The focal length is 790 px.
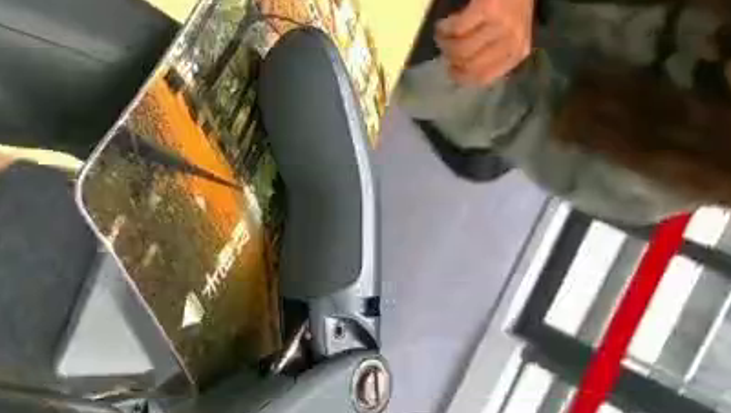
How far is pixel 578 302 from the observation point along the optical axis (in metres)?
4.089

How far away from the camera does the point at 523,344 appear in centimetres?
415.3

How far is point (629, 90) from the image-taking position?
0.968m

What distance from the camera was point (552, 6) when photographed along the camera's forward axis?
3.383 feet

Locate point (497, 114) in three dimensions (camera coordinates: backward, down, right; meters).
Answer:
(-1.053, -0.120, 0.171)

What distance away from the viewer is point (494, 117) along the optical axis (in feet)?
3.470

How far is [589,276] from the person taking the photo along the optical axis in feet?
13.215

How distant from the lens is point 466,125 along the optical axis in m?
1.065

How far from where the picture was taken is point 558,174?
41.74 inches

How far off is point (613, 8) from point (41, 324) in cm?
120.5

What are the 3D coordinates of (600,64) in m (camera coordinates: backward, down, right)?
(-1.004, -0.175, 0.289)

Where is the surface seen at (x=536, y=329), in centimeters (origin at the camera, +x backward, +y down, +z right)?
(-413.4, 64.1, 87.5)

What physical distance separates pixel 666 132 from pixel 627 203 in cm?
12.6

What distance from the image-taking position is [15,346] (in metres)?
1.521
